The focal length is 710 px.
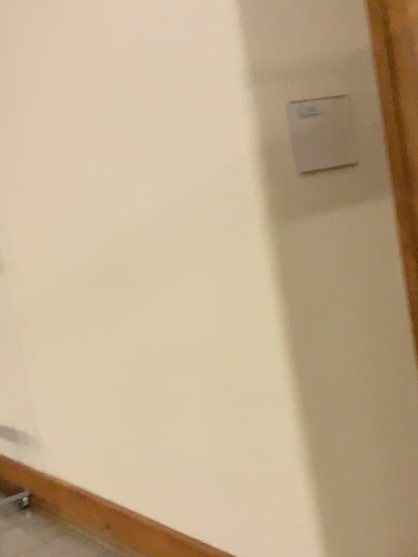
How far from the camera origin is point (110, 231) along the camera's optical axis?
2916 millimetres

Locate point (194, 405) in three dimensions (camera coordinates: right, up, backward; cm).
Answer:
(-5, -48, -265)

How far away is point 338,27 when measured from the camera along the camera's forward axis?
225cm

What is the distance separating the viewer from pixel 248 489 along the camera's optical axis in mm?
2463

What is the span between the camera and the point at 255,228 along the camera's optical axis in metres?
2.19

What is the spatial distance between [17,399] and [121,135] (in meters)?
2.11

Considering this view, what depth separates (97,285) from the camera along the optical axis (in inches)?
122

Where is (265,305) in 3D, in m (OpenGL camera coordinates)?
(0.17, -0.08, -2.21)

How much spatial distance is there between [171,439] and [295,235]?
1.09m

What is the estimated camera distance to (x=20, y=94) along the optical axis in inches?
133

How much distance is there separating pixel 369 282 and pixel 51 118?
1.67 meters

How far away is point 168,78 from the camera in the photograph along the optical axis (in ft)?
7.93

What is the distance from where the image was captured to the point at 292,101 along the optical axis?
218cm

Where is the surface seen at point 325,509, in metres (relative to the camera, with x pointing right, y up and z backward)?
(0.37, -0.73, -2.22)

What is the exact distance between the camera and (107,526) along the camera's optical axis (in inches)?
134

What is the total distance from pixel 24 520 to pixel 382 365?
8.13ft

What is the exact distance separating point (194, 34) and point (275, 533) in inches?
64.7

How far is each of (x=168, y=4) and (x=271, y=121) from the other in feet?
1.84
